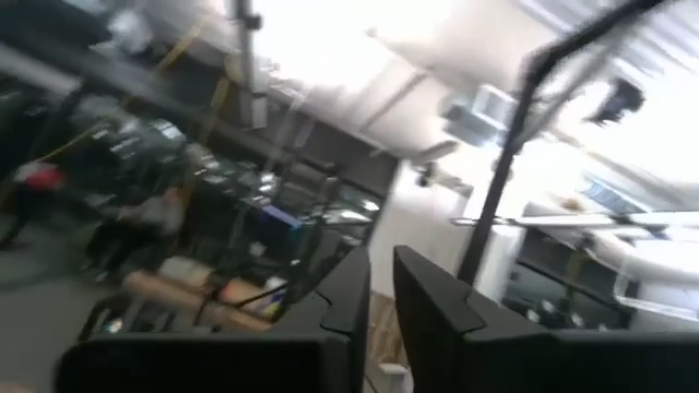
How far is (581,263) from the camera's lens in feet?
13.661

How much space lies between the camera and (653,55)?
1778 mm

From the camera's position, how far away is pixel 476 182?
4.258m

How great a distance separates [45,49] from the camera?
3393 millimetres

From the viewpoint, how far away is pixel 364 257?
0.317 ft

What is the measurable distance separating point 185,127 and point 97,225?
1.252m

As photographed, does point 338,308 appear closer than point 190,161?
Yes

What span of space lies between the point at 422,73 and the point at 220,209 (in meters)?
2.331

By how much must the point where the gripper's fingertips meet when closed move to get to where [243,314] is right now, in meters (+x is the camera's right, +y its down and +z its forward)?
(-0.557, 0.558, 1.659)

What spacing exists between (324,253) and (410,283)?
13.109 ft

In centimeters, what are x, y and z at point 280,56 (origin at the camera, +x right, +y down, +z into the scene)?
(-64.3, -128.6, 315.4)

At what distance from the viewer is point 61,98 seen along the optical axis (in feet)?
11.142

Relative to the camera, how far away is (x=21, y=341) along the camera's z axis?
2130mm

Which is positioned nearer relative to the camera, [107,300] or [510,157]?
[510,157]

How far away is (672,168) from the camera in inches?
100.71

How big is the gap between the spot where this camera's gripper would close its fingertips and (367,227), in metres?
4.087

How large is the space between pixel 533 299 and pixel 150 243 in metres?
4.086

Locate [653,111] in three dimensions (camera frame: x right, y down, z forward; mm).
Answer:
(1819, -531, 2110)

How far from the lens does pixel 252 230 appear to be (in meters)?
3.390

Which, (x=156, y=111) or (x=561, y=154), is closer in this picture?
(x=561, y=154)

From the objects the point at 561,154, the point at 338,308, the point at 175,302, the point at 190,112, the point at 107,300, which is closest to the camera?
the point at 338,308

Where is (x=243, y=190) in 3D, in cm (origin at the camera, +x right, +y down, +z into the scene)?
(-113.7, -9.8, 368.7)

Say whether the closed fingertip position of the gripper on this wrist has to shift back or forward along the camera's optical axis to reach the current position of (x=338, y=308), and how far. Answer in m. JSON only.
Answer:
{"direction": "back", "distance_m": 0.043}

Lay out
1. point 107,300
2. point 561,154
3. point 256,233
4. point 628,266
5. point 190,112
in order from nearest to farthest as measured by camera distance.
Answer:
point 107,300 → point 561,154 → point 256,233 → point 190,112 → point 628,266

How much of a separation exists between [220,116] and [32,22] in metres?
1.900

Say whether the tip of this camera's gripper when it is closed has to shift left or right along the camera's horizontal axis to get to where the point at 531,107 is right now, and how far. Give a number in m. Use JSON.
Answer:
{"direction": "right", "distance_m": 0.359}

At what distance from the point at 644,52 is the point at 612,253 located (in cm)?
317.2
